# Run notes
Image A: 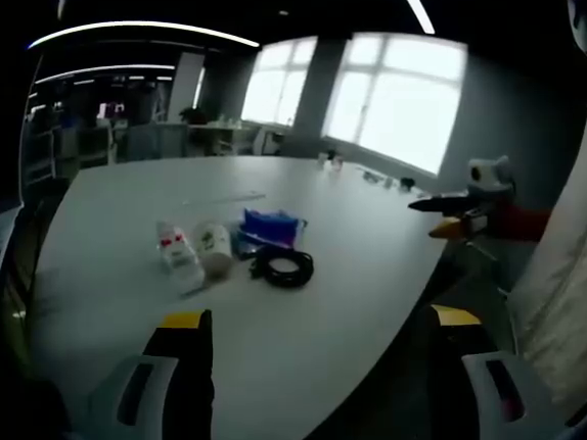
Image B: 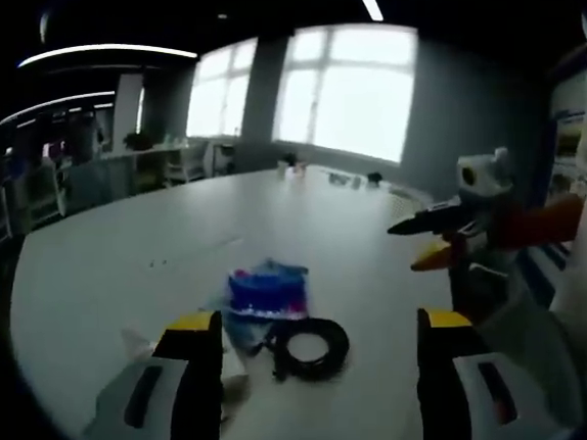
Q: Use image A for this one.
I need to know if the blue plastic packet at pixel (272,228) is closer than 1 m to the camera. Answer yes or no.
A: yes
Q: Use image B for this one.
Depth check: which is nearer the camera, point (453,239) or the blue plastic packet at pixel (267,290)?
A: point (453,239)
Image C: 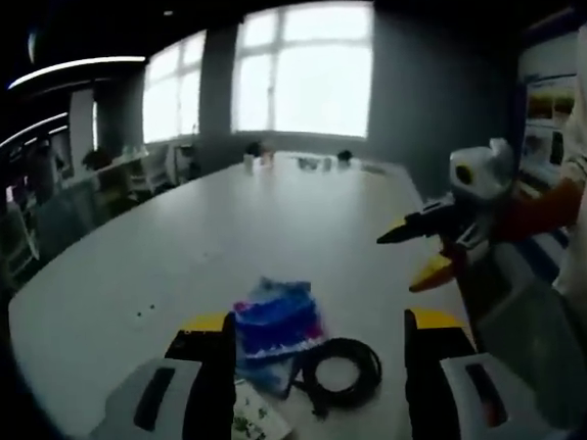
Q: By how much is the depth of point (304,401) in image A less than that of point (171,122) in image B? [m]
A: 3.88 m
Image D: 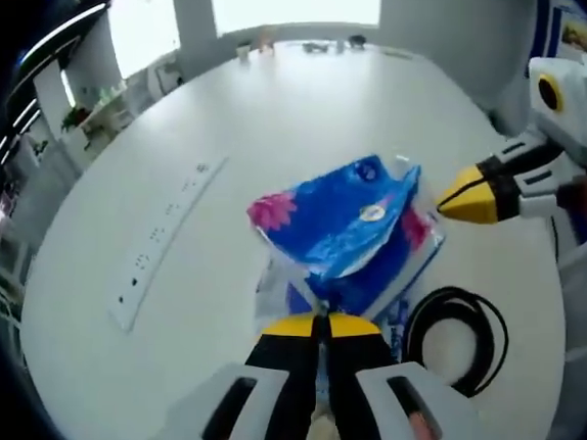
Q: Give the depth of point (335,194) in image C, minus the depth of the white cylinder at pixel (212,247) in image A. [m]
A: 0.58 m
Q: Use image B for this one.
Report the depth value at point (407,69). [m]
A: 1.71 m
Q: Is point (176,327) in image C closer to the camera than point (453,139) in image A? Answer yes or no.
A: yes
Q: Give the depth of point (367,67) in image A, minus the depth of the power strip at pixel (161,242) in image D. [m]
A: 2.02 m
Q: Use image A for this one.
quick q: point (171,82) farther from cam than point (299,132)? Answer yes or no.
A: yes
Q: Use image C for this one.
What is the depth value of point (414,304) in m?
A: 0.35 m
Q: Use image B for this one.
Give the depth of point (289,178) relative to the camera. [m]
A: 1.37 m
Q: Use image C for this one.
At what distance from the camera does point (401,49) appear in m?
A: 1.52 m
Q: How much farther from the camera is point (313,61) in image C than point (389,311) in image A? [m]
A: 1.61 m
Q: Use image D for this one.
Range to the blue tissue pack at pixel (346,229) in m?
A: 0.14 m
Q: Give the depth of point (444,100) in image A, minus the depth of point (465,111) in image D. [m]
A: 1.29 m
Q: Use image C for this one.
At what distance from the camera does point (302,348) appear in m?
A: 0.28 m
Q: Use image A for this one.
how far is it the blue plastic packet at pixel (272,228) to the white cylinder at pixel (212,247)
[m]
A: 0.17 m
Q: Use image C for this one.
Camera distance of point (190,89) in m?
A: 2.63 m
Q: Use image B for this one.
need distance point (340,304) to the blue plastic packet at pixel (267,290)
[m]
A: 0.14 m
